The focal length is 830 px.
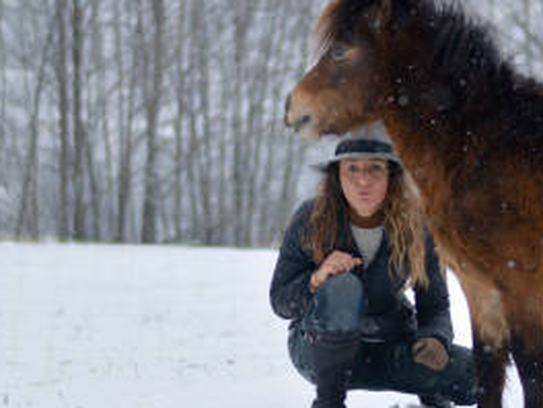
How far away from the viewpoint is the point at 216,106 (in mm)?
22818

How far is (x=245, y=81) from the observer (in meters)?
22.5

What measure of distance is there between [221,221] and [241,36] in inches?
196

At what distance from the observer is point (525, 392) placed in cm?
324

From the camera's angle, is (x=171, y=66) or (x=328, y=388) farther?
(x=171, y=66)

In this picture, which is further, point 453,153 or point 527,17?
point 527,17

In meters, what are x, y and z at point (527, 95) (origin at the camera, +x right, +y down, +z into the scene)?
(1.04, -0.44, 3.30)

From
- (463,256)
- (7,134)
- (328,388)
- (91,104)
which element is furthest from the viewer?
(7,134)

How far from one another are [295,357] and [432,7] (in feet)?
6.56

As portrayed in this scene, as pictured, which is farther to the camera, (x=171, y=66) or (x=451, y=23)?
(x=171, y=66)

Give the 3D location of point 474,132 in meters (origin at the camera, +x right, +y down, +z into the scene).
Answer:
(0.80, -0.28, 3.24)

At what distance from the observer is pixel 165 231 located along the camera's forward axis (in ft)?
76.2

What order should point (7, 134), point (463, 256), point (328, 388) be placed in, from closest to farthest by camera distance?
1. point (463, 256)
2. point (328, 388)
3. point (7, 134)

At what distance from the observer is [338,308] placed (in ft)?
13.1

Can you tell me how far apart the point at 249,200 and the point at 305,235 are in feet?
62.1

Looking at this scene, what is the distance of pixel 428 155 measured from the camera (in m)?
3.27

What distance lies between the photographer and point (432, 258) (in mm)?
4370

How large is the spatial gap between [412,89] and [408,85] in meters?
0.02

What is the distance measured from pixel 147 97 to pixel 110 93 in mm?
3622

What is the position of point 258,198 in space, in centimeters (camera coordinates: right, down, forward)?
(-39, -16, 2464)

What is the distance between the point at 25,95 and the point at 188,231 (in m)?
7.48

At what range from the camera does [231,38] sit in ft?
73.5

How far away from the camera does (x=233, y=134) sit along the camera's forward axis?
22787 mm
